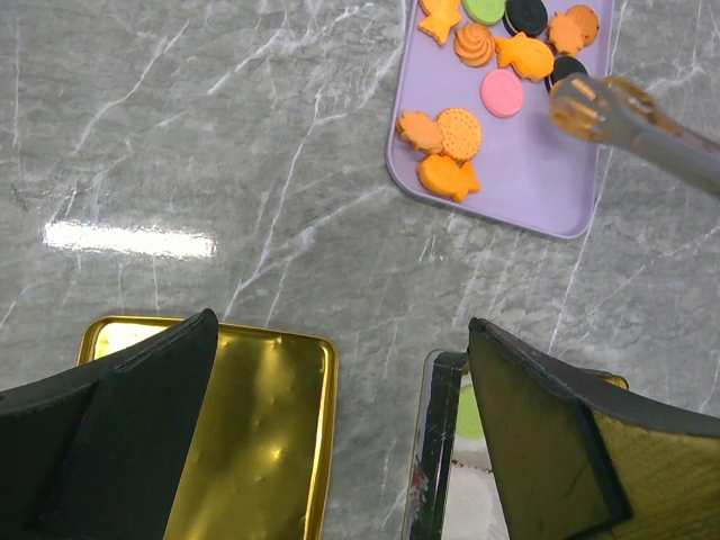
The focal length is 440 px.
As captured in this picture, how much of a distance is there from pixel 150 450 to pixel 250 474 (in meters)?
0.242

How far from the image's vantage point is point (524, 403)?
0.324 ft

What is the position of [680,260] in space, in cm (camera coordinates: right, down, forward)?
(35.8, -1.4, 48.5)

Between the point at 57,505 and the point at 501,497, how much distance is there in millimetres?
100

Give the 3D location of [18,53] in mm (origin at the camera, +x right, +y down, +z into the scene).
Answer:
(-228, -147, 293)

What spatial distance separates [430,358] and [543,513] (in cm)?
28.3

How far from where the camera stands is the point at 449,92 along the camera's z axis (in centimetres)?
39.8

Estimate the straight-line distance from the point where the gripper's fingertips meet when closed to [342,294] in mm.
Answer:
205

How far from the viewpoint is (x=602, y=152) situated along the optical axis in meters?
0.458

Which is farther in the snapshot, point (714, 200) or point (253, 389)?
point (714, 200)

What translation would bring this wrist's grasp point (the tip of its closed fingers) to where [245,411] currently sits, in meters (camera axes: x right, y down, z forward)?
(-0.076, 0.084, 0.172)

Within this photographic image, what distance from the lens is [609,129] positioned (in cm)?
33.2

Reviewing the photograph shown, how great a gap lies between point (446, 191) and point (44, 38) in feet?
1.019

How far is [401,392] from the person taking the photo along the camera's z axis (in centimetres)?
36.5

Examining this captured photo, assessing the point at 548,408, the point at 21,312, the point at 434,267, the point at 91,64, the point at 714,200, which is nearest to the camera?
the point at 548,408

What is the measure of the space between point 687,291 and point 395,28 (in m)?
0.422

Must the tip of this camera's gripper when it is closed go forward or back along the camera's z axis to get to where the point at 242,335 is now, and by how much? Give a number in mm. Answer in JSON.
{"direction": "forward", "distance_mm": 174}

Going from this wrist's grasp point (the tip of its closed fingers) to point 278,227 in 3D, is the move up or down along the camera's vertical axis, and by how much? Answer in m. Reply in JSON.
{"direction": "up", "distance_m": 0.053}

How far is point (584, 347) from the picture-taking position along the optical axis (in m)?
0.431

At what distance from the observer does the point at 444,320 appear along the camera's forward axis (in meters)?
0.383

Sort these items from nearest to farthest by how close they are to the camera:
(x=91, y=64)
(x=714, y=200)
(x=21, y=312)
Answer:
(x=21, y=312) → (x=91, y=64) → (x=714, y=200)

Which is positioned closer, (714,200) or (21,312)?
(21,312)

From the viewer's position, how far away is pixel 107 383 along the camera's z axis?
8.7 centimetres

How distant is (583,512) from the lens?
74 millimetres

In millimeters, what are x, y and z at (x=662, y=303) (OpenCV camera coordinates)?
(328, 33, 471)

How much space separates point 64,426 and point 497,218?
14.76 inches

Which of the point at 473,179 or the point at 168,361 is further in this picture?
the point at 473,179
